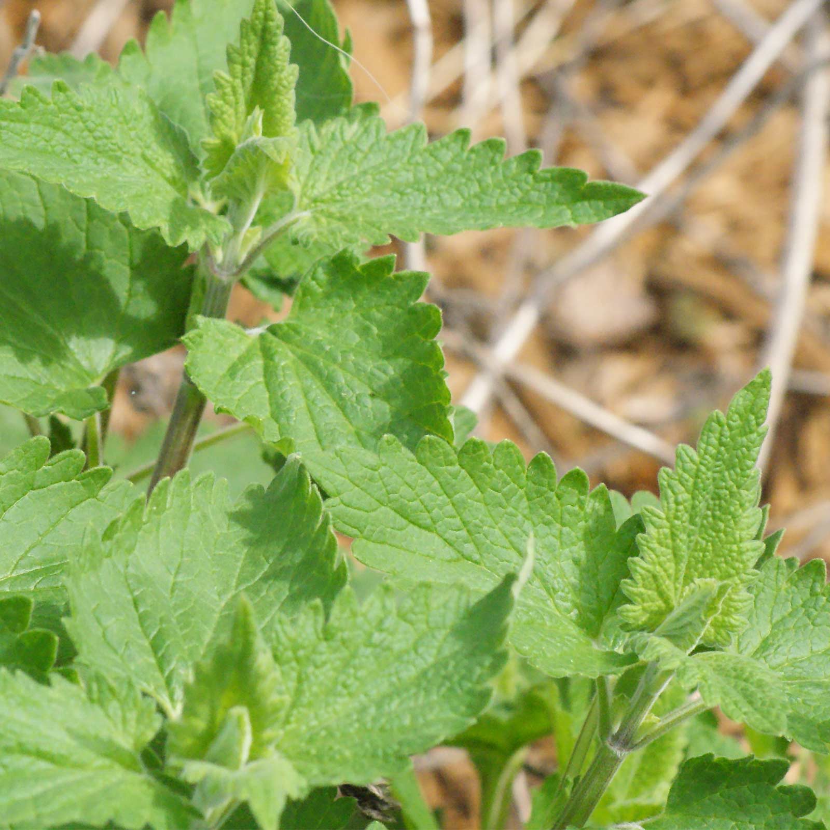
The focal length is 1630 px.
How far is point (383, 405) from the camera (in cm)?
20.3
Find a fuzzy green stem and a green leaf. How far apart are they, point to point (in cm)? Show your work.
Fuzzy green stem: pixel (189, 393), depth ≈ 21.7 cm
Green leaf: pixel (431, 184), depth ≈ 20.9 cm
Offset across the image ≈ 4.2 cm
Depth offset = 21.7 − 20.9 = 0.8 cm
Total distance = √(offset across the image² + depth offset²) = √(4.2² + 0.8²) = 4.3 cm
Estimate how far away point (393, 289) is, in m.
0.21
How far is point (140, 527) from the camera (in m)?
0.18
